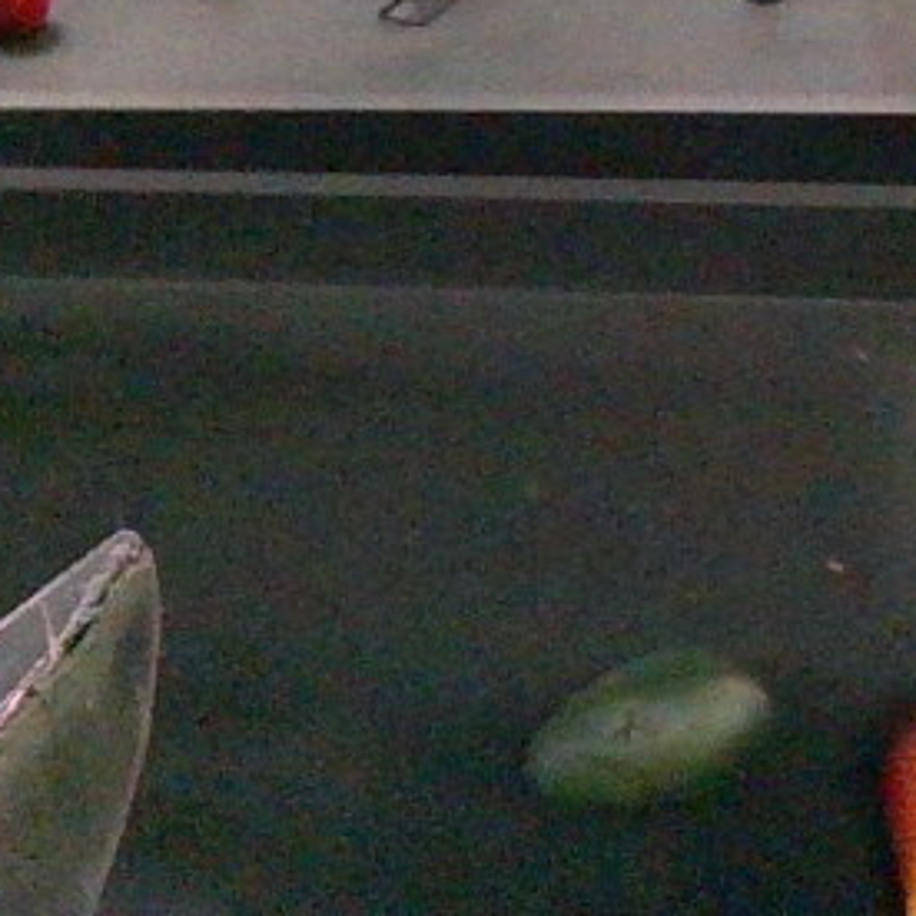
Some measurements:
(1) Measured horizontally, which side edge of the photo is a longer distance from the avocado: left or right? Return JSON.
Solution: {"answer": "left"}
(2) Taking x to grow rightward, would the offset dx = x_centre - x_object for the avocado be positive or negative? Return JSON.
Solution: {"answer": "negative"}
